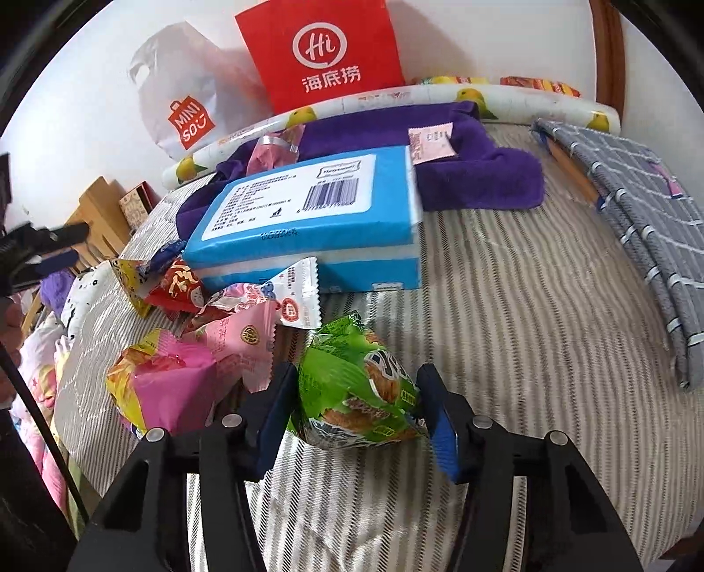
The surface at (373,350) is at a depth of 10.0 cm.
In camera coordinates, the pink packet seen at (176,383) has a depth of 10.3 cm.
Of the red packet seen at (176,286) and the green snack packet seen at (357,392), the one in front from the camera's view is the green snack packet.
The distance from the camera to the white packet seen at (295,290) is 15.0 cm.
